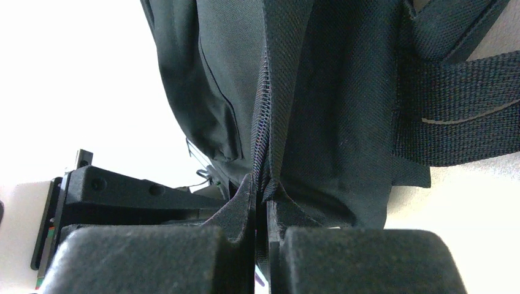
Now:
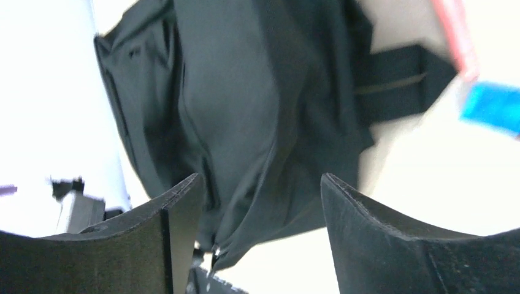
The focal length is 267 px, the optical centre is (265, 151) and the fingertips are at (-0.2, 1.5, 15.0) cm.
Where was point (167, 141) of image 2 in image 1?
[188, 85]
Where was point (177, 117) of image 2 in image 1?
[198, 59]
